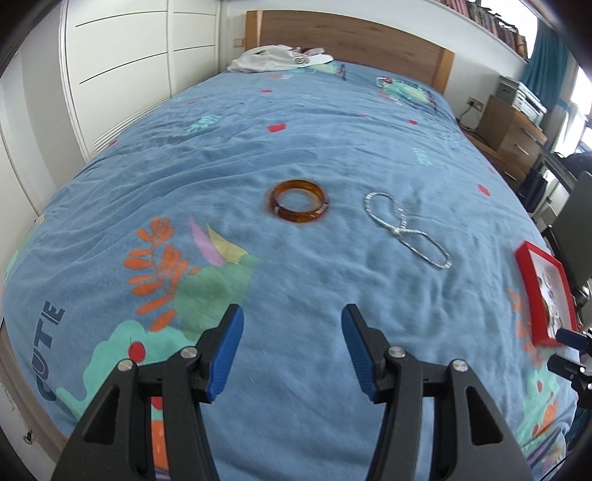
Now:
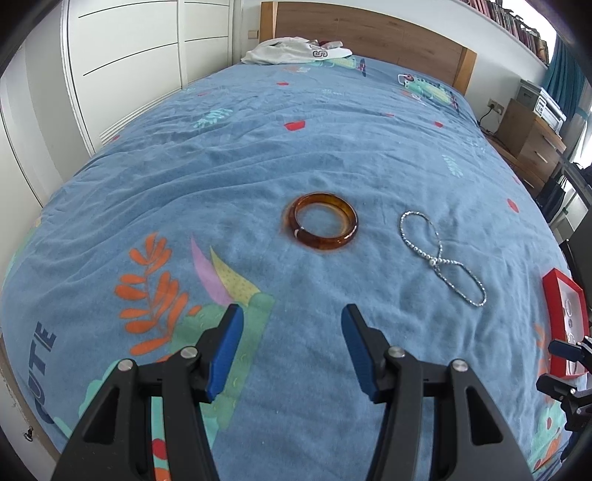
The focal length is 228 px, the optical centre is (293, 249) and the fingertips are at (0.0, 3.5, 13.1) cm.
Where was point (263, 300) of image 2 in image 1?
[250, 259]
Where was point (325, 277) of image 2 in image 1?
[300, 242]
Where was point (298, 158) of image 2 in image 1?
[278, 154]
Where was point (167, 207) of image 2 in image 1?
[168, 196]
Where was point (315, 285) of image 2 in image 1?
[292, 247]
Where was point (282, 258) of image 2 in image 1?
[265, 228]
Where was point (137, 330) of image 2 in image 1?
[144, 292]
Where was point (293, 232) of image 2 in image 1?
[274, 209]
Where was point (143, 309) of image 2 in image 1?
[150, 274]
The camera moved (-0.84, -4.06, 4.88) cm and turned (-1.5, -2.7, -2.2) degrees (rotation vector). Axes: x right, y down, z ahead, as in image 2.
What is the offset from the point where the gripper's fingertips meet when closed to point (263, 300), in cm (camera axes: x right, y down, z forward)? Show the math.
Match in image 1: (250, 259)
Lens distortion: small
Corrected for the turn = (250, 259) rotated by (1.5, 2.7, 2.2) degrees = (261, 252)
Parallax in y = 252 - 300 = -48 px
Pixels from centre = 252 - 249 = 3 px
Depth = (focal length * move down - pixels from centre * move ahead) / parallax = (228 * (-4.06) - 3 * 4.88) / (-48) = (-925.68 - 14.64) / (-48) = -940.32 / (-48) = 19.6 cm
Right of the camera = (x - centre x) * depth / focal length = (263 - 293) * 19.6 / 228 = -2.6 cm
Down from the camera = (y - centre y) * depth / focal length = (300 - 249) * 19.6 / 228 = 4.4 cm
Offset = (right, down, depth) - fingertips = (-2.6, 4.4, 19.6) - (0.0, 3.5, 13.1) = (-2.6, 0.9, 6.5) cm
Would closing now pinch that exact spot? no
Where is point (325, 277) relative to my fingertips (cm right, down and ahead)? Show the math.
Match in image 1: (300, 242)
Lens distortion: small
Corrected for the turn = (300, 242) rotated by (1.5, 2.7, 2.2) degrees = (311, 236)
Parallax in y = 236 - 277 = -41 px
Pixels from centre = 236 - 249 = -13 px
Depth = (focal length * move down - pixels from centre * move ahead) / parallax = (228 * (-4.06) - (-13) * 4.88) / (-41) = (-925.68 - (-63.44)) / (-41) = -862.24 / (-41) = 21.0 cm
Right of the camera = (x - centre x) * depth / focal length = (325 - 293) * 21.0 / 228 = 2.9 cm
Down from the camera = (y - centre y) * depth / focal length = (277 - 249) * 21.0 / 228 = 2.6 cm
Offset = (right, down, depth) - fingertips = (2.9, 2.6, 21.0) - (0.0, 3.5, 13.1) = (2.9, -0.9, 7.9) cm
Would closing now pinch that exact spot? no
